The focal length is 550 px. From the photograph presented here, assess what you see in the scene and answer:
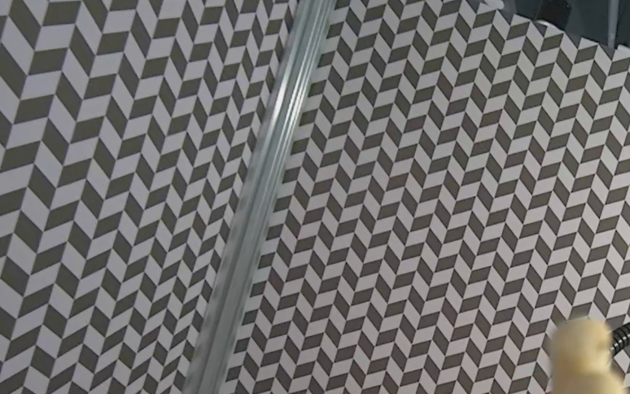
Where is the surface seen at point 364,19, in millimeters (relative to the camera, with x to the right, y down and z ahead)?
(74, -221, 829)

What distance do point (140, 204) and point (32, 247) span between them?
0.113 m

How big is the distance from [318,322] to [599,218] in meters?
0.408

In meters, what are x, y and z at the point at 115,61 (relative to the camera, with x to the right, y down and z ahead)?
(-0.163, -0.107, 0.652)

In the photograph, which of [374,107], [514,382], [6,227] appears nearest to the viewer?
[6,227]

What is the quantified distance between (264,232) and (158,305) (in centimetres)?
15.8

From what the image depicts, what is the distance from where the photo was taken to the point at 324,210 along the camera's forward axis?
2.676ft

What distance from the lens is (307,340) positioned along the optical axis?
0.800 m

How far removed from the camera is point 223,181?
81.8 cm

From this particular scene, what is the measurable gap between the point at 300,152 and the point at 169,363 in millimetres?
306

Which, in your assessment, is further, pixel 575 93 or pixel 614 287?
pixel 575 93

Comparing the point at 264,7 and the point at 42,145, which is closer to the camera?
the point at 42,145

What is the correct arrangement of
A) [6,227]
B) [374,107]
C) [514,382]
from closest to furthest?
1. [6,227]
2. [514,382]
3. [374,107]

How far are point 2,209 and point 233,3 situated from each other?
1.039ft

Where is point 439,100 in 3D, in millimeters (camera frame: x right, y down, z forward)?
(165, -124, 770)

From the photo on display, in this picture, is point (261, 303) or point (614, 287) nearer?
point (614, 287)

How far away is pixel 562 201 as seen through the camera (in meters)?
0.680

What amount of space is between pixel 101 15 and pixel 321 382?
1.440 ft

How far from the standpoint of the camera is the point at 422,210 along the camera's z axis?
0.758 meters

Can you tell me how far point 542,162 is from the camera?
2.293ft

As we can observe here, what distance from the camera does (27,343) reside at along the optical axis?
0.641m

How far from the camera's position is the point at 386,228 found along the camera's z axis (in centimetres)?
77.6

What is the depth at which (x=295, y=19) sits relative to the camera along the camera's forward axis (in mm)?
862
